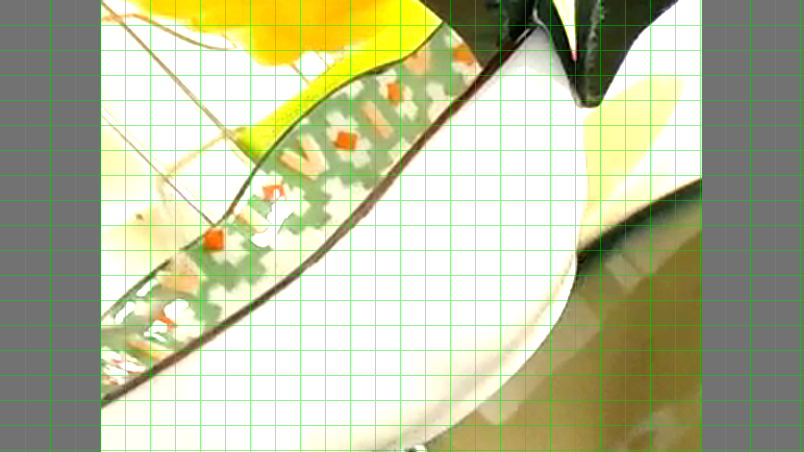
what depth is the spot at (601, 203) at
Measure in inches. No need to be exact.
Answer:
around 9 in
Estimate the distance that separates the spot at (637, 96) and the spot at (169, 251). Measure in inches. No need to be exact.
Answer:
around 6 in
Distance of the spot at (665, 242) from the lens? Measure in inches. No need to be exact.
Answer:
around 8 in
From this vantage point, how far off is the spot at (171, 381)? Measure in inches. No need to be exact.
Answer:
around 4 in
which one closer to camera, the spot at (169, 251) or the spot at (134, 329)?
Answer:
the spot at (134, 329)
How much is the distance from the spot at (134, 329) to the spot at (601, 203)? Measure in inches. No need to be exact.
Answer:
around 5 in
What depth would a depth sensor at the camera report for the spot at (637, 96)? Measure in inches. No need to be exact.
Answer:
around 10 in
